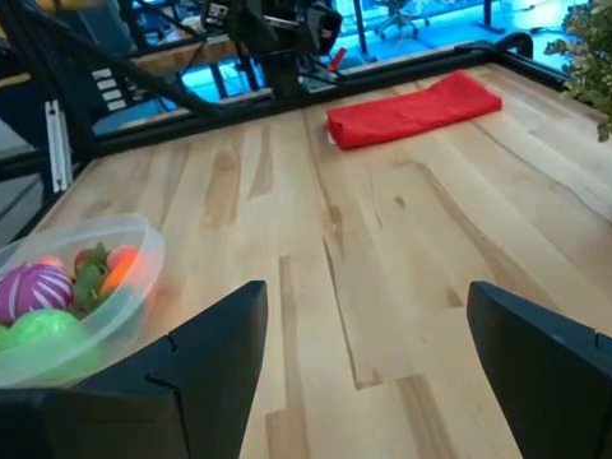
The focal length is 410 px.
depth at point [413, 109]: 58.5 cm
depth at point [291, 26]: 55.5 cm
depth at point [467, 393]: 23.5 cm
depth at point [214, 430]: 7.2 cm
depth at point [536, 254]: 31.1 cm
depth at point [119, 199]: 58.3 cm
